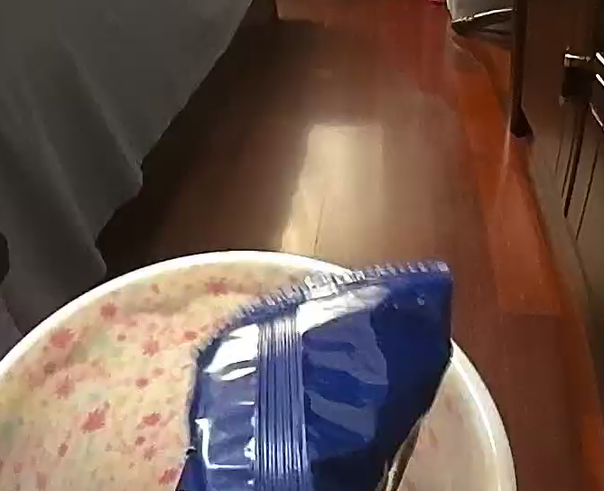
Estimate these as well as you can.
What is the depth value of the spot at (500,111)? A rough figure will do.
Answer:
Somewhere near 1.29 m.
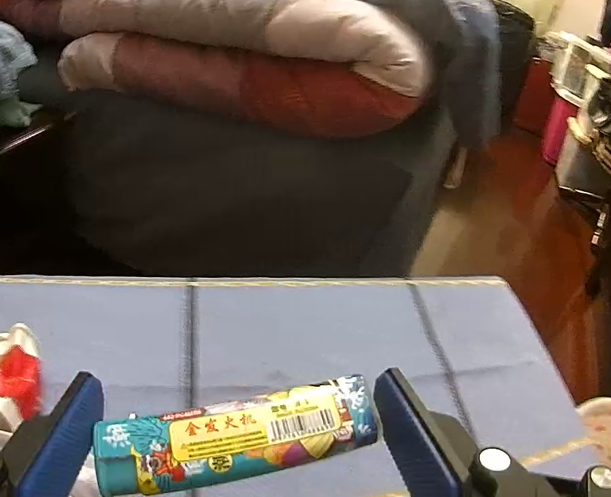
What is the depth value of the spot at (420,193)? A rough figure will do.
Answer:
Somewhere near 0.50 m.
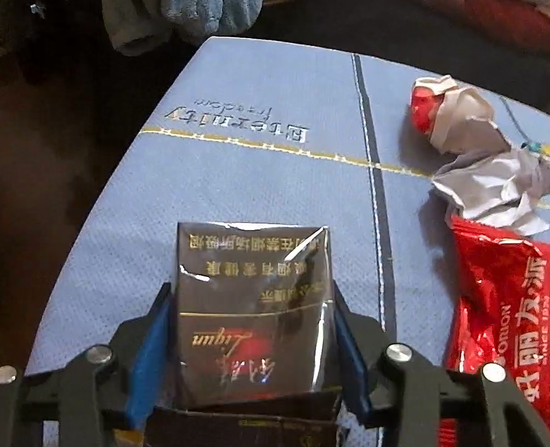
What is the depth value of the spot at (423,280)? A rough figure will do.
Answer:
Somewhere near 0.15 m.
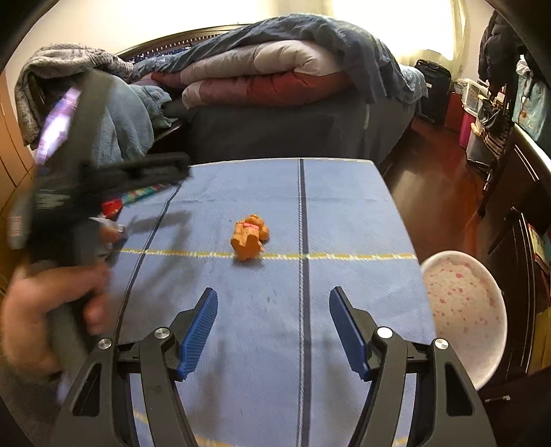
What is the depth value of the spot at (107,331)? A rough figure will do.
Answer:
Somewhere near 0.14 m.
